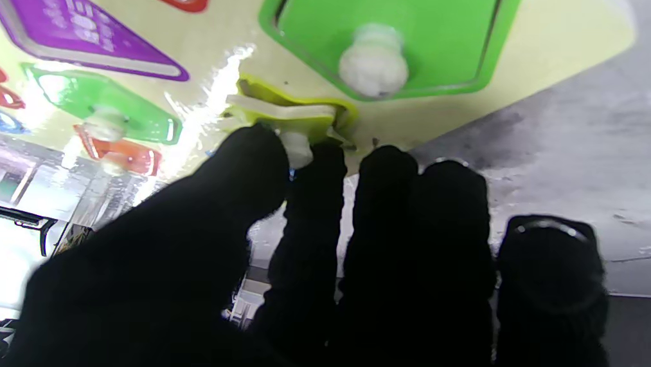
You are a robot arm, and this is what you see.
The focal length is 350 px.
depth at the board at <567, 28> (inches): 2.4
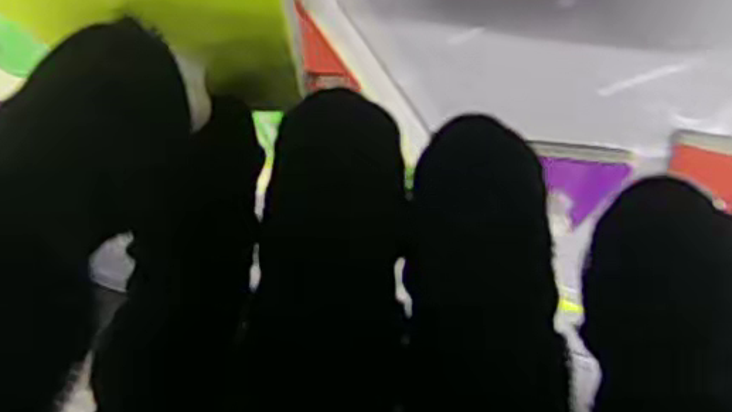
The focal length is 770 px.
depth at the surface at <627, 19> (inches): 5.2
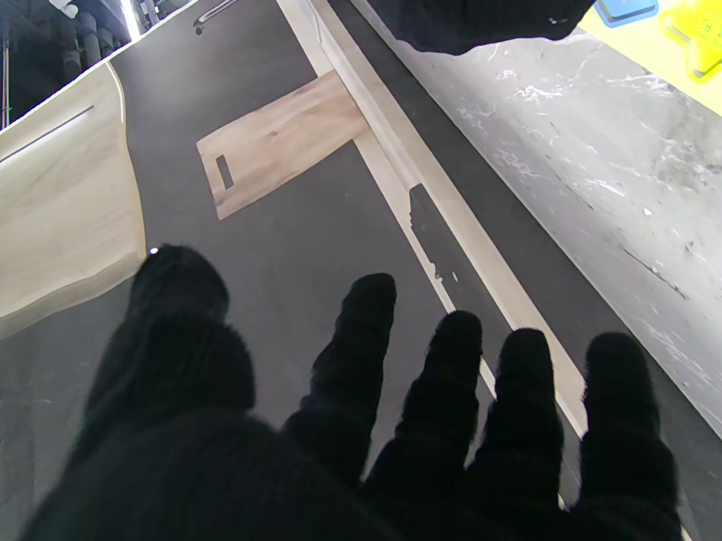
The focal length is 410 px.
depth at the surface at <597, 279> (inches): 15.2
